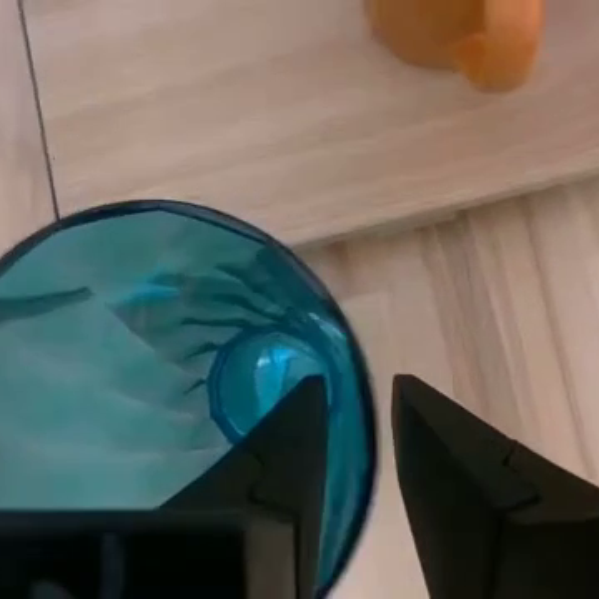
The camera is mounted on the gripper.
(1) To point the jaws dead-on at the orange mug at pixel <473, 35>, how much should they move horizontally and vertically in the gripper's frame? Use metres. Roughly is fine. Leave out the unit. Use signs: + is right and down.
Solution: +0.03, -0.07
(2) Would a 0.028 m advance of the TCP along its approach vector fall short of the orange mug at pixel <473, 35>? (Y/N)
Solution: Y
